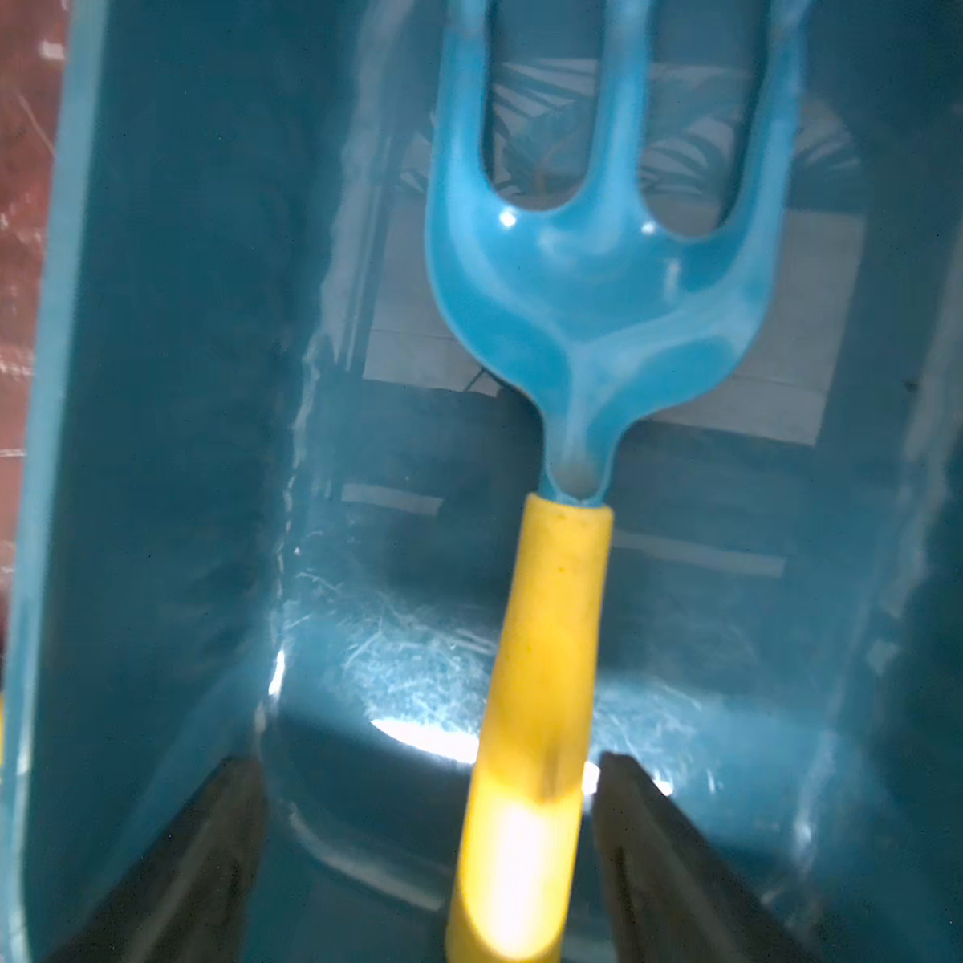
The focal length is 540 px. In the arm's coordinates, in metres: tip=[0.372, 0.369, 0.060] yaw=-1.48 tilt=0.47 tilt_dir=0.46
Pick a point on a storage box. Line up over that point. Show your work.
Storage box: pixel (167, 416)
Where the gripper would land: (457, 686)
Error right in the picture: about -0.046 m
Error up in the picture: about 0.059 m
Picture right, in the arm's axes = (cos(yaw), sin(yaw)) = (cos(-1.48), sin(-1.48)) = (0.091, -0.996)
Picture up, in the arm's axes = (-sin(yaw), cos(yaw)) = (0.996, 0.091)
Move = error right * picture right + error up * picture up = -0.046 * (0.091, -0.996) + 0.059 * (0.996, 0.091) = (0.055, 0.051) m
Target = tip + move = (0.372, 0.369) + (0.055, 0.051) = (0.427, 0.420) m
Distance to move = sqrt(0.055^2 + 0.051^2) = 0.075 m
Lined up already (within 0.02 m)? 0.075 >= 0.02, so no
